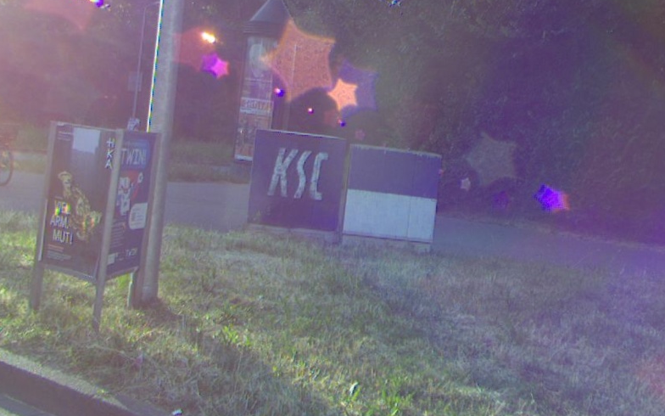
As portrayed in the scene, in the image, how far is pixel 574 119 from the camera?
15774mm

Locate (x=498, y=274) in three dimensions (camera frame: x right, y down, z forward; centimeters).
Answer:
(178, 68, 887)

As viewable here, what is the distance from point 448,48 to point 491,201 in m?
3.31

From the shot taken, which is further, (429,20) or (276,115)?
(276,115)

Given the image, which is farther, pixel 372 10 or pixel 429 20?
pixel 372 10

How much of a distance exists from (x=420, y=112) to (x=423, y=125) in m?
0.92

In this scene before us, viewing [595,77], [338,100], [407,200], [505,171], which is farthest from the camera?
[338,100]

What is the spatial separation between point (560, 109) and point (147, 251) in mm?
12313

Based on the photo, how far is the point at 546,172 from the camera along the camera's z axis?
16.1 metres

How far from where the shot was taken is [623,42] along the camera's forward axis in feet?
52.6

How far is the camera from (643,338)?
20.6 feet

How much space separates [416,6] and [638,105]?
5146 millimetres

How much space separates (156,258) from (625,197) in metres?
11.9

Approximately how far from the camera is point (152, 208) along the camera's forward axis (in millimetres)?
5696

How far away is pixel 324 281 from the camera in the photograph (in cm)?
746

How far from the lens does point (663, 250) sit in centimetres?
1478

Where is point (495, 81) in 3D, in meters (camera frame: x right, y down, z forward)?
(3.40, -2.54, 17.03)

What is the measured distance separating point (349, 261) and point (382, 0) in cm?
1170

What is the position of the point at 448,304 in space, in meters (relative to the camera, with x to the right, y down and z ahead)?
(0.96, 0.76, 6.86)

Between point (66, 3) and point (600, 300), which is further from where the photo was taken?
point (66, 3)

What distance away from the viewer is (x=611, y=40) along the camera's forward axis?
15.0m

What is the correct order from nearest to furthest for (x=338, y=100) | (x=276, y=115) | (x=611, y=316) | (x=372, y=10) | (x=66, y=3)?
(x=611, y=316)
(x=372, y=10)
(x=276, y=115)
(x=66, y=3)
(x=338, y=100)

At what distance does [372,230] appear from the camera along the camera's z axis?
1047 cm
